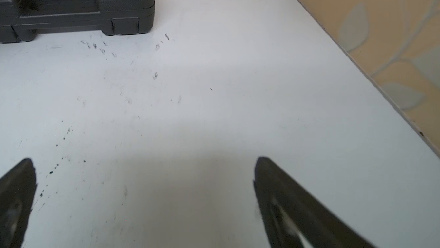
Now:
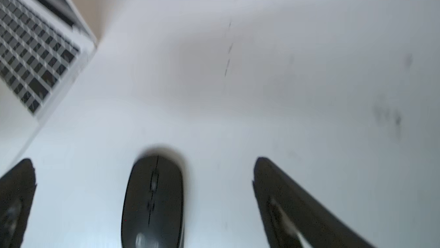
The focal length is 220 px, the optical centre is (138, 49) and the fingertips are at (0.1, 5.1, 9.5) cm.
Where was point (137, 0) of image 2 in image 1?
out of view
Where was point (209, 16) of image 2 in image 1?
[45, 122]
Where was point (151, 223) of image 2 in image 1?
out of view
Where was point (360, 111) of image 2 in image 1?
out of view
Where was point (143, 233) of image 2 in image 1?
out of view
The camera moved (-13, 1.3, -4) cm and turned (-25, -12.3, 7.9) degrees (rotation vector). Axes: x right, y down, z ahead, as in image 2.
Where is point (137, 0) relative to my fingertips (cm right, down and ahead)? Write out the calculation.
Same point in image 1: out of view, so can't triangulate
Depth ≈ 31.7 cm
Right of the camera ≈ -0.1 cm
Down from the camera ≈ -6.4 cm
Offset = (right, down, depth) - fingertips = (-0.1, -6.4, 31.7) - (0.1, 5.1, 9.5) = (-0.2, -11.5, 22.2) cm
Between the fingers? no
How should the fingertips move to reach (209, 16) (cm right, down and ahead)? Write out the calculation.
Same point in image 1: (45, 122)
Lens distortion: small
Corrected for the turn = (45, 122) rotated by (25, 12.3, -7.9) degrees = (104, 30)
Parallax in x = 104 - 209 = -105 px
Pixels from centre = 104 - 138 = -34 px
Depth = (focal length × move right - pixels from centre × move ahead) / parallax = (220 × (-13) - (-34) × (-4)) / (-105) = (-2860 - 136) / (-105) = -2996 / (-105) = 28.5 cm
Right of the camera ≈ 9.2 cm
Down from the camera ≈ -3.9 cm
Offset = (right, down, depth) - fingertips = (9.2, -3.9, 28.5) - (0.1, 5.1, 9.5) = (9.1, -9.0, 19.0) cm
Between the fingers? no
